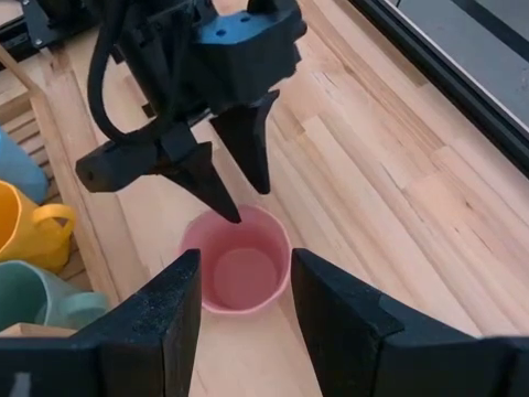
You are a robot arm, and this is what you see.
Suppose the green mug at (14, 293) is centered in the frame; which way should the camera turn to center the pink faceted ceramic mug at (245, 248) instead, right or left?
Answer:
right
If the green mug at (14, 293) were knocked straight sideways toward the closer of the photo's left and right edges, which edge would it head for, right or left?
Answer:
left
